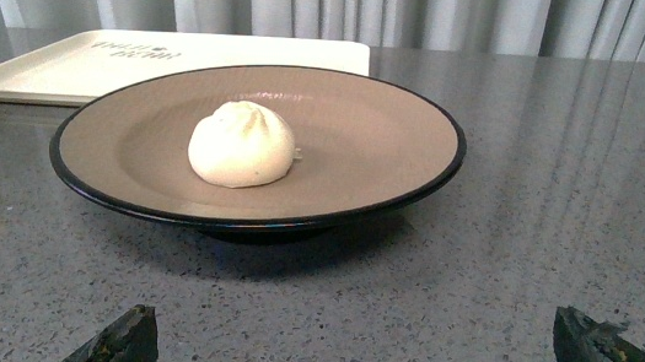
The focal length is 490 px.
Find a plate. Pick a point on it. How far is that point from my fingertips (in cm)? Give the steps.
Where the fingertips would meet: at (343, 320), depth ~ 10.0 cm
Plate: at (380, 146), depth ~ 29.7 cm
Ahead = object depth - fingertip depth = 29.7 - 10.0 = 19.7 cm
Right of the fingertips ~ 3.8 cm
Down from the fingertips ~ -6.1 cm
Straight-line distance = sqrt(ahead**2 + right**2 + down**2) = sqrt(19.7**2 + 3.8**2 + (-6.1)**2) = 21.0 cm
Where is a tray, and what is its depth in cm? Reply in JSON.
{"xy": [85, 66], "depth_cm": 55.5}
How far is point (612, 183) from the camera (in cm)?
32.9
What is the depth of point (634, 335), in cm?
20.5
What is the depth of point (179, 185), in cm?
25.6
